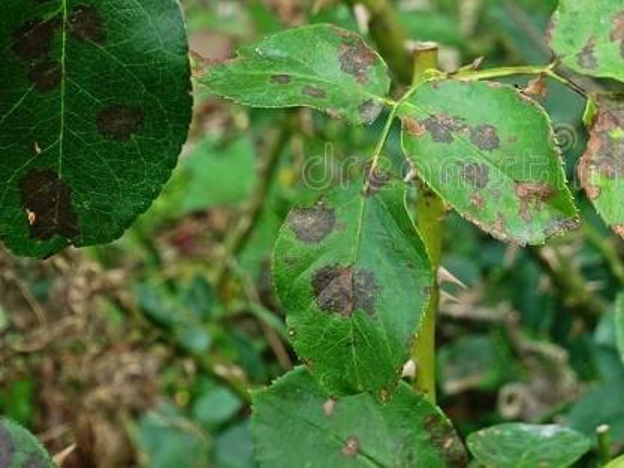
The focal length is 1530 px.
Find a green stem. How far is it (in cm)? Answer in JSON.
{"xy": [433, 245], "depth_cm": 29.7}
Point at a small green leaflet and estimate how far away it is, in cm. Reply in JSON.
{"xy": [353, 286], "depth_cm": 26.9}
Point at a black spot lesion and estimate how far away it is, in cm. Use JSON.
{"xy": [48, 205], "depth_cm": 27.5}
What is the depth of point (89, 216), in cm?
27.8
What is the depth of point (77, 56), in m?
0.274
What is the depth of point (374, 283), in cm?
26.9
